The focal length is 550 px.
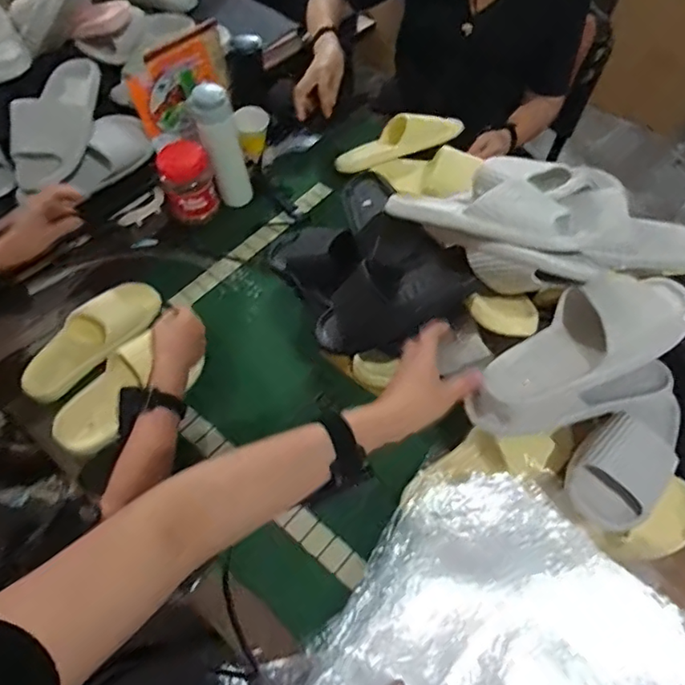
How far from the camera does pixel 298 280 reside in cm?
93.5

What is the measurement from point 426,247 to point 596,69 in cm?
84.5

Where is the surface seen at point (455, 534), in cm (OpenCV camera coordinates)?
(13.2, 22.3, 63.8)

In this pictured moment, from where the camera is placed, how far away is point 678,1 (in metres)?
1.848

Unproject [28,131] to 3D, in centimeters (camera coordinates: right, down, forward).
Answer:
(-50.7, -34.2, 88.8)

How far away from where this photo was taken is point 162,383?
2.524 ft

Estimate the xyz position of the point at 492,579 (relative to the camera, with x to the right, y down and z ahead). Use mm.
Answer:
(173, 274, 636)

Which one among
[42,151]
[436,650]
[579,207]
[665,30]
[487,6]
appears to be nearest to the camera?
[436,650]

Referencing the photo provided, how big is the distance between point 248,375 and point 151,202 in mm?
351

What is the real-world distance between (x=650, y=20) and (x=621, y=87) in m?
0.236

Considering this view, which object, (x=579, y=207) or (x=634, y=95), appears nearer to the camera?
(x=579, y=207)

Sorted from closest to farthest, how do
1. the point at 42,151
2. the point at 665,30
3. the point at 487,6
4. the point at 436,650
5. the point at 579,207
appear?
the point at 436,650 < the point at 579,207 < the point at 42,151 < the point at 487,6 < the point at 665,30

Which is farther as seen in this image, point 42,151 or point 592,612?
point 42,151

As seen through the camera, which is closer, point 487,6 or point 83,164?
point 83,164

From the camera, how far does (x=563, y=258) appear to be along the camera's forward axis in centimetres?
62.9

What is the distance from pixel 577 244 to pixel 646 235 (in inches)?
5.84

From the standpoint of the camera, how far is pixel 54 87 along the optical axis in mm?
931

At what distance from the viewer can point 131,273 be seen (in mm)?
1011

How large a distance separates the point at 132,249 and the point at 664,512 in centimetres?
93.0

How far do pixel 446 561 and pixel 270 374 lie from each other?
414 mm

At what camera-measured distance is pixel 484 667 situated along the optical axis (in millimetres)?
613

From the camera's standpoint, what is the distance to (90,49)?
39.61 inches

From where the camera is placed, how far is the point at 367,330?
756 millimetres
